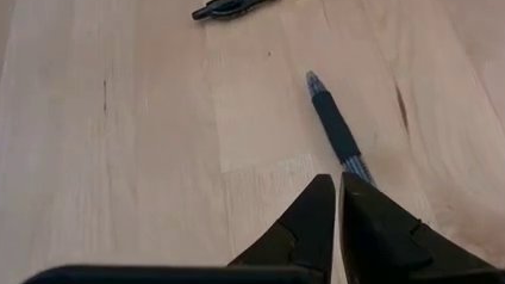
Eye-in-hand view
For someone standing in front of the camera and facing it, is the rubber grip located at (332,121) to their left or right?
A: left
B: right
A
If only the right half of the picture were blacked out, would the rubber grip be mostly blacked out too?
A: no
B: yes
B
